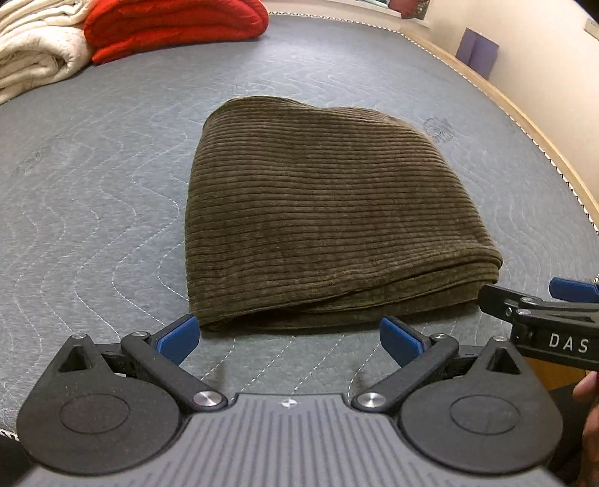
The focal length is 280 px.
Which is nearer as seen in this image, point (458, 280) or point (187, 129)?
point (458, 280)

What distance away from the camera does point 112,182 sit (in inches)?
11.61

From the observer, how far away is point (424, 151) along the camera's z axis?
281 millimetres

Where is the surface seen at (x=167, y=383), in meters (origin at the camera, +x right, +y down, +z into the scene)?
(-0.035, 0.038, 0.063)

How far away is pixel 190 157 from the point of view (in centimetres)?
34.0

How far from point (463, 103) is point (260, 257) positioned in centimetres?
82.6

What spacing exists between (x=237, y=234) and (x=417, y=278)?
6.02 inches

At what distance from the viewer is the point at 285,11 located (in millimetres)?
984

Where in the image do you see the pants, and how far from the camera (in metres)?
(330, 221), 0.226 metres

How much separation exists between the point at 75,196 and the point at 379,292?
375mm

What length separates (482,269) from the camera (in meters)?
0.225

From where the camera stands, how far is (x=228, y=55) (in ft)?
1.947

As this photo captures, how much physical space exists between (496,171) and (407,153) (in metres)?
0.330

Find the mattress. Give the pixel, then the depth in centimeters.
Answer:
(93, 180), 29.3 centimeters

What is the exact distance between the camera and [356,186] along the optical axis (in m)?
0.249

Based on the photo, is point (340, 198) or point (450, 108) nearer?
point (340, 198)

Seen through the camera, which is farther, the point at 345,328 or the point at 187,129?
the point at 187,129

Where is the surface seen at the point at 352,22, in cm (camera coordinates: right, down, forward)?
(31.0, -120.3, 110.0)

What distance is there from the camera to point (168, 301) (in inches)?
8.87
